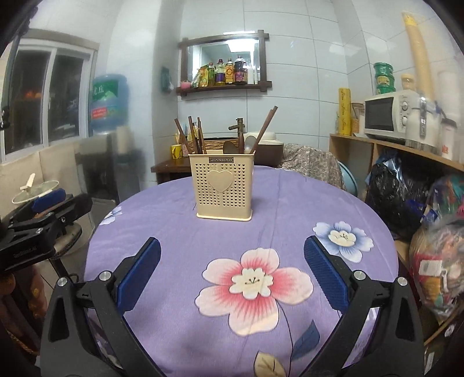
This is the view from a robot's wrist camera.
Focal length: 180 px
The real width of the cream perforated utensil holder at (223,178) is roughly 13 cm.
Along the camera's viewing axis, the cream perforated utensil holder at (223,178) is 37 cm out.
